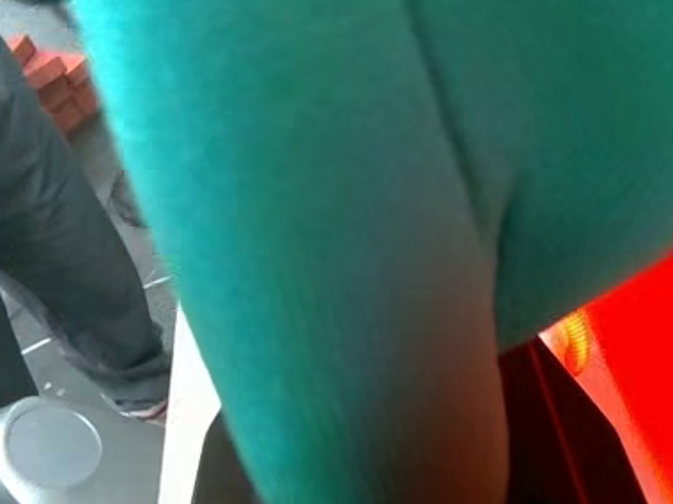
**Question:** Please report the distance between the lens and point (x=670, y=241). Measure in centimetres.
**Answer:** 6.5cm

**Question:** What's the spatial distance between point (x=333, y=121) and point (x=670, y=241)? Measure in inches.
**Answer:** 1.4in

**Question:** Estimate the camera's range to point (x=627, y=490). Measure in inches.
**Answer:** 2.5in

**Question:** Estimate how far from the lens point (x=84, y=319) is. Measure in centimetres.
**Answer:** 83.6cm

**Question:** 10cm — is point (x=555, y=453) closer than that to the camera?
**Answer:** Yes

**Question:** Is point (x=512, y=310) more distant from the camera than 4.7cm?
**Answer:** Yes

